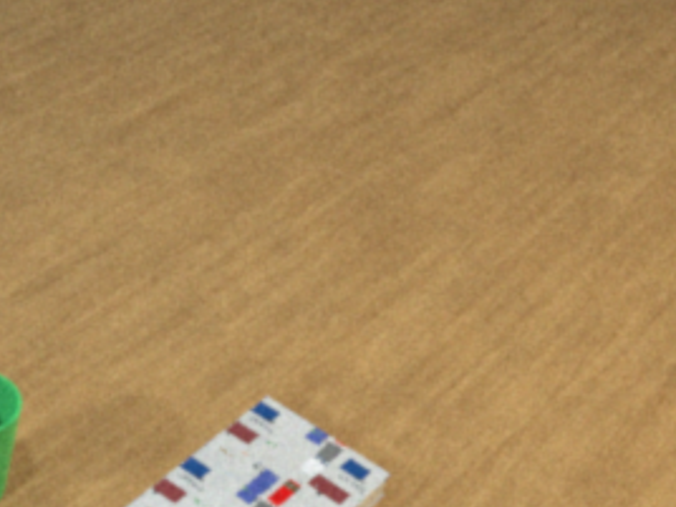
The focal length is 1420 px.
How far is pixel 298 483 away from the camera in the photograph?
113.7cm

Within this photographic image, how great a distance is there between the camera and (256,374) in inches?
50.00

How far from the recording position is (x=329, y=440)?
1184 mm

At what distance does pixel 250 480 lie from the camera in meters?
1.130

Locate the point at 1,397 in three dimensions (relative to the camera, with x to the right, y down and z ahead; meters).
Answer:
(-0.261, 0.111, 1.078)

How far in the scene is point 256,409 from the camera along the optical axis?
119.7 centimetres

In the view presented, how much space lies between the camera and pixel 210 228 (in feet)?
4.700

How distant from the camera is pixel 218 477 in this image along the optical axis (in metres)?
1.125

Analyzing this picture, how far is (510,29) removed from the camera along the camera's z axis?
188.4 cm

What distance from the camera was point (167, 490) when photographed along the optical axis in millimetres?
1104
